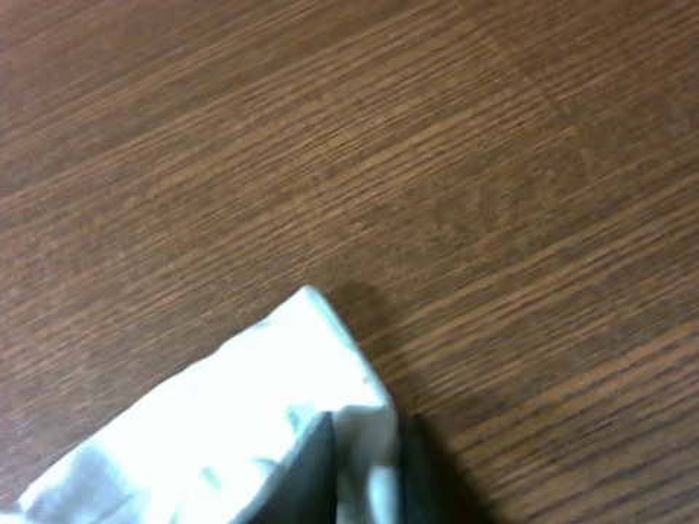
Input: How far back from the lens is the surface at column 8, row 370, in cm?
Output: 13.4 cm
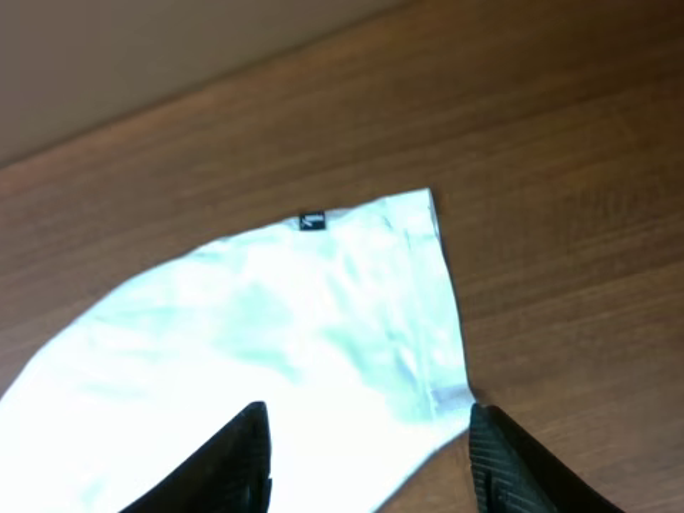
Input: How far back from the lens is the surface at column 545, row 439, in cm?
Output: 23.7 cm
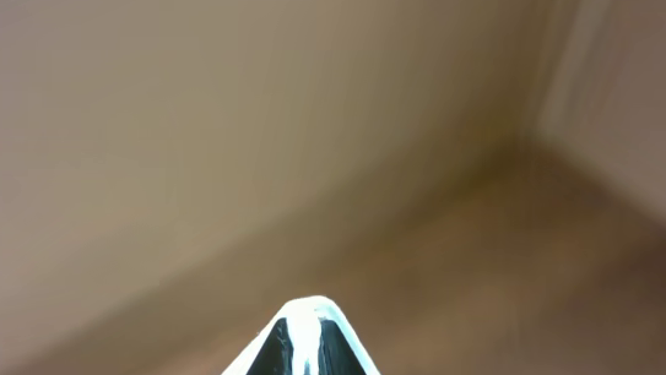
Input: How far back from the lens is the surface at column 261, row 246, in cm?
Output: 49.2 cm
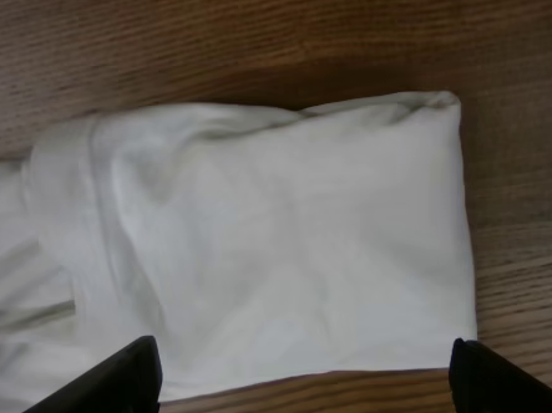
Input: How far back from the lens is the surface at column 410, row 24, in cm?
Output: 18.3 cm
